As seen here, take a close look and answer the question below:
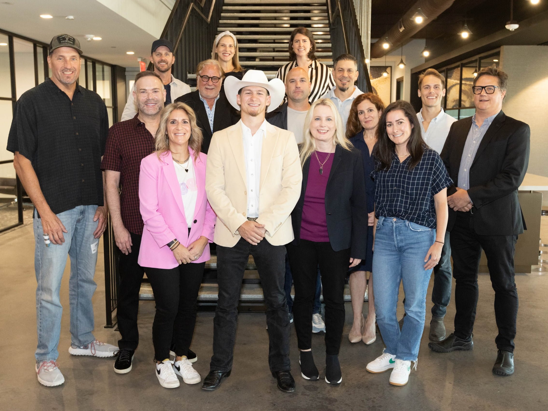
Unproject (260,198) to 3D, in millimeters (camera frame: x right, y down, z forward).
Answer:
(-75, -43, 2849)

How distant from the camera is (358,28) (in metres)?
5.76

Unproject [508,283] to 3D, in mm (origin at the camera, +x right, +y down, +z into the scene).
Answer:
(1502, 500, 3168)

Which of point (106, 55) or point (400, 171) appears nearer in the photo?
point (400, 171)

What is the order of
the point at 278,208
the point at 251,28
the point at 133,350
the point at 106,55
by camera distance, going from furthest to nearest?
the point at 106,55
the point at 251,28
the point at 133,350
the point at 278,208

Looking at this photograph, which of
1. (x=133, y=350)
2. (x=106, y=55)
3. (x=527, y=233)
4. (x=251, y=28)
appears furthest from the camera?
(x=106, y=55)

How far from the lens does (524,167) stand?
3.12 meters

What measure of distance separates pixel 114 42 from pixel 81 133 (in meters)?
6.41

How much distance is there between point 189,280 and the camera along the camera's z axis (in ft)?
9.77

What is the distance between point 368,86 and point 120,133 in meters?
2.52

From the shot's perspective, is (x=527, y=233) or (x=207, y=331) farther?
(x=527, y=233)

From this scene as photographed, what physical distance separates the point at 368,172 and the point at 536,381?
65.0 inches

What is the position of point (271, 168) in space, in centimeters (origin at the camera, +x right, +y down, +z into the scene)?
(-1, -21, 285)

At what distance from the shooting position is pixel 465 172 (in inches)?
130

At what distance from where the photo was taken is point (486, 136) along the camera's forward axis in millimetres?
3173

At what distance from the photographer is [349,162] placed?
2950mm

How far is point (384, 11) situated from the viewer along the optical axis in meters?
13.1

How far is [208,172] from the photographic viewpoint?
2.88 m

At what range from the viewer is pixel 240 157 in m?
2.86

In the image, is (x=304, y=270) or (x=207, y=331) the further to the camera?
(x=207, y=331)

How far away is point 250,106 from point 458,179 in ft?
5.01

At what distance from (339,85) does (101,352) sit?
2.65 meters

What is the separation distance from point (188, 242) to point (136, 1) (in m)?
5.57
